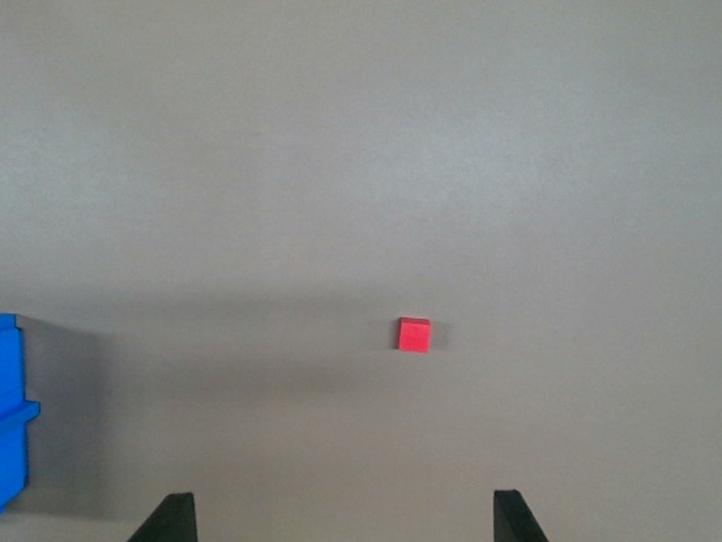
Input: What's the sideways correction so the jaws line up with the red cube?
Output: 0.059 m right
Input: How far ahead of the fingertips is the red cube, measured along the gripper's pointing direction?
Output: 0.440 m
